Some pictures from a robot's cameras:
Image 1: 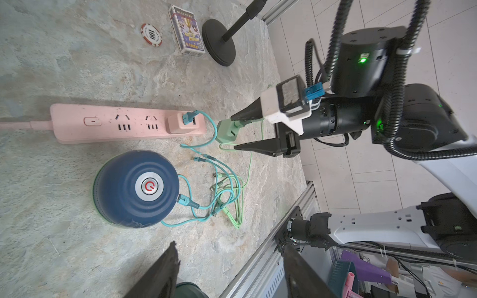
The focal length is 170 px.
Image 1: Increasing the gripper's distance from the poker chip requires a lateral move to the right.
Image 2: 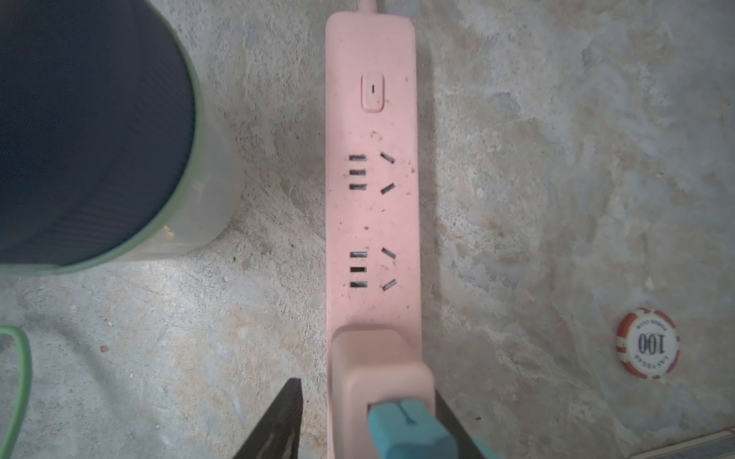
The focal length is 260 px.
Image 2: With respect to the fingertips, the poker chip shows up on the right side of the frame.
